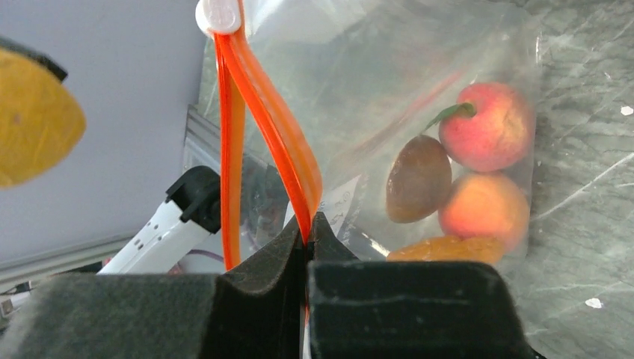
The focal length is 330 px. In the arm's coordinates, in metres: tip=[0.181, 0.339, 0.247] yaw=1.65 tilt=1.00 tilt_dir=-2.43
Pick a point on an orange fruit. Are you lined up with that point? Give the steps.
Orange fruit: at (441, 250)
Where the gripper would land if it went straight down: (453, 181)
Error right in the image ≈ 0.005 m (as if seen from straight overhead; perspective puts the point's pixel left of the landing spot)
Error up in the image ≈ -0.052 m
Image right, in the arm's axes = (cos(yaw), sin(yaw)) = (cos(1.65), sin(1.65)) = (-0.079, 0.997)
Image up, in the arm's axes = (-sin(yaw), cos(yaw)) = (-0.997, -0.079)
Move = error right × image right + error up × image up = 0.005 × (-0.079, 0.997) + (-0.052) × (-0.997, -0.079) = (0.051, 0.009) m
New position = tip + move = (0.181, 0.339) + (0.051, 0.009) = (0.232, 0.348) m
Length of the move = √(0.051² + 0.009²) = 0.052 m
Lined up (within 0.02 m)? 0.052 ≥ 0.02, so no
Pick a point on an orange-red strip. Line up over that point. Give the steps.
Orange-red strip: at (265, 112)
Where the gripper would land if it went straight down: (453, 181)
Error right in the image ≈ 0.011 m (as if seen from straight overhead; perspective puts the point's pixel left of the landing spot)
Error up in the image ≈ 0.045 m
Image right, in the arm's axes = (cos(yaw), sin(yaw)) = (cos(1.65), sin(1.65)) = (-0.079, 0.997)
Image up, in the arm's axes = (-sin(yaw), cos(yaw)) = (-0.997, -0.079)
Move = error right × image right + error up × image up = 0.011 × (-0.079, 0.997) + 0.045 × (-0.997, -0.079) = (-0.046, 0.007) m
New position = tip + move = (0.181, 0.339) + (-0.046, 0.007) = (0.135, 0.346) m
Length of the move = √((-0.046)² + 0.007²) = 0.047 m
Lined up before the move (within 0.02 m)? 0.047 ≥ 0.02, so no
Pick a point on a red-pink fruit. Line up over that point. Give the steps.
Red-pink fruit: at (490, 127)
Where the gripper would land if it went straight down: (453, 181)
Error right in the image ≈ 0.024 m
Error up in the image ≈ 0.044 m
Image right, in the arm's axes = (cos(yaw), sin(yaw)) = (cos(1.65), sin(1.65)) = (-0.079, 0.997)
Image up, in the arm's axes = (-sin(yaw), cos(yaw)) = (-0.997, -0.079)
Move = error right × image right + error up × image up = 0.024 × (-0.079, 0.997) + 0.044 × (-0.997, -0.079) = (-0.046, 0.020) m
New position = tip + move = (0.181, 0.339) + (-0.046, 0.020) = (0.135, 0.359) m
Length of the move = √((-0.046)² + 0.020²) = 0.050 m
Lined up before the move (within 0.02 m)? 0.050 ≥ 0.02, so no
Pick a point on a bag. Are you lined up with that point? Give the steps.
Bag: at (419, 90)
Where the gripper would land if it went straight down: (453, 181)
Error right in the image ≈ -0.064 m
Error up in the image ≈ 0.087 m
Image right, in the arm's axes = (cos(yaw), sin(yaw)) = (cos(1.65), sin(1.65)) = (-0.079, 0.997)
Image up, in the arm's axes = (-sin(yaw), cos(yaw)) = (-0.997, -0.079)
Move = error right × image right + error up × image up = -0.064 × (-0.079, 0.997) + 0.087 × (-0.997, -0.079) = (-0.082, -0.071) m
New position = tip + move = (0.181, 0.339) + (-0.082, -0.071) = (0.099, 0.268) m
Length of the move = √((-0.082)² + (-0.071)²) = 0.108 m
Lined up (within 0.02 m)? 0.108 ≥ 0.02, so no
